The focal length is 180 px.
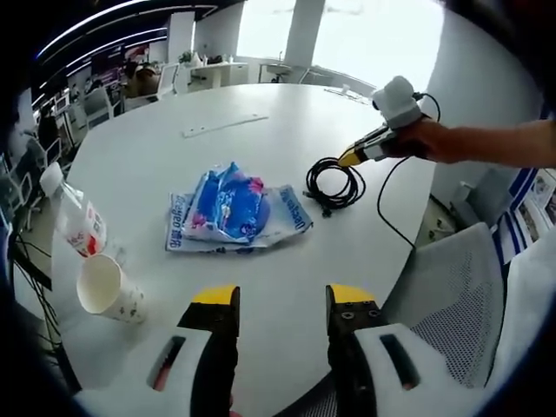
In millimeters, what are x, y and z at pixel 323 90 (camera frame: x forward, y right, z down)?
(1224, 317, -925)

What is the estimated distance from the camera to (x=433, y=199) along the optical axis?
186.8cm

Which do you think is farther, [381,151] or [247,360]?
[381,151]

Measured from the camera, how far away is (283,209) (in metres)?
0.288

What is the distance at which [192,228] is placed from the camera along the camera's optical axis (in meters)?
0.226

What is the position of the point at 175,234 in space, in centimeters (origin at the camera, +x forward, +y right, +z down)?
(21.7, -14.9, 3.7)

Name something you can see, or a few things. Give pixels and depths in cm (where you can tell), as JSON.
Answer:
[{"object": "blue tissue pack", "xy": [234, 208], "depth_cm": 25.8}, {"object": "paper cup", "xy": [106, 288]}, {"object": "water bottle", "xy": [78, 221]}, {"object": "long white strip", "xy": [224, 127], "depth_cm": 48.5}, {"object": "mesh chair", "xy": [452, 287]}]

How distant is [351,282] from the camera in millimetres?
226

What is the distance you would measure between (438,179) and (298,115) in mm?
2229

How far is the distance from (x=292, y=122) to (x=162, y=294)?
58.8 cm

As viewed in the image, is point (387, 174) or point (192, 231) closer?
point (192, 231)

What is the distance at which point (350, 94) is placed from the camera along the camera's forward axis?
1442 mm

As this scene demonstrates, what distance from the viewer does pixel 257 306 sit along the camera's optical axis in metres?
0.190

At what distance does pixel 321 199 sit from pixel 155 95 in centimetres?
231.1

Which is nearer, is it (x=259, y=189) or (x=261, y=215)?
(x=261, y=215)

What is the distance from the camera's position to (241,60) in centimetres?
306.9

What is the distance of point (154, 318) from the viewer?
14.7cm

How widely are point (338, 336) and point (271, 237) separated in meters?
0.190
